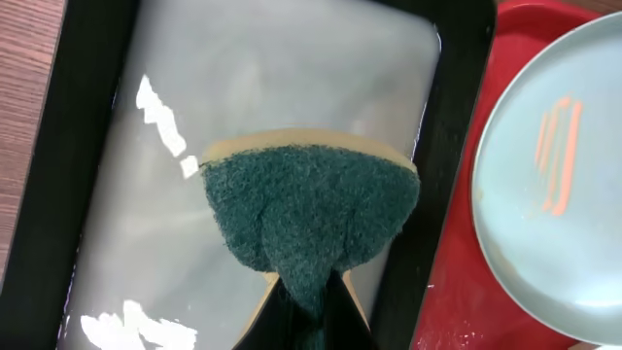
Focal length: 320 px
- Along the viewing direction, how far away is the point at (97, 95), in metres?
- The depth is 0.158 m.
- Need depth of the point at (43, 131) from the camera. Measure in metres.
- About 0.133 m from the camera.
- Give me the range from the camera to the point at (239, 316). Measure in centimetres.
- Looks like 18.4 cm.
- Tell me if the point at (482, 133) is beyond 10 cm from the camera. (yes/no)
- Yes.
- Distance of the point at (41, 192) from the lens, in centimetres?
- Approximately 14.0 cm.
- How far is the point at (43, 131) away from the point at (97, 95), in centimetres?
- It comes to 3.4 cm.
